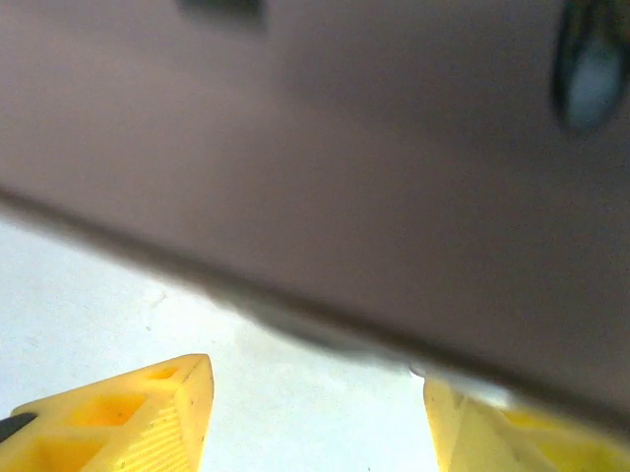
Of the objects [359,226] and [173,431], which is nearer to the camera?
[173,431]

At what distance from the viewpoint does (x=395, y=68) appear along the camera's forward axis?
0.361 feet

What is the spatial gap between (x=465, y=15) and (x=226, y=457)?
0.15 meters

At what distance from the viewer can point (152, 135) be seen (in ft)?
0.41

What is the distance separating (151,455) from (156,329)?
0.07 meters

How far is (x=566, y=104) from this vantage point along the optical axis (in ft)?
0.34

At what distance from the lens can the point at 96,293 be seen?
0.415 feet

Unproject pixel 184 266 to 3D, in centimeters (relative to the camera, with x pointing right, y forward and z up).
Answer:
(-4.0, 12.1, -1.0)

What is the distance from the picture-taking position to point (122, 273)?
0.407 ft

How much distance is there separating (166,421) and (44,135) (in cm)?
11.0

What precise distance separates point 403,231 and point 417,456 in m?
0.07

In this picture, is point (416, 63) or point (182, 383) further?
point (416, 63)

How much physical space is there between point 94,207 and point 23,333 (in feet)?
0.17

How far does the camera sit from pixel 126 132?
12.6 cm

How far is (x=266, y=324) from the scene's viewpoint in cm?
11.8

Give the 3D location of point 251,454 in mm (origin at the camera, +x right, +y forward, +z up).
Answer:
(-20, 125, -72)

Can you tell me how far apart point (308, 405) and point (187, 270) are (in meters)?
0.06

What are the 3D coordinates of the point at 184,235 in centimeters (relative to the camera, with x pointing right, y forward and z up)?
(-4.2, 12.5, 0.0)

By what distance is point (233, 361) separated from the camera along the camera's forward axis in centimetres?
12.2

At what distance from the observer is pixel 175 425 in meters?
0.07
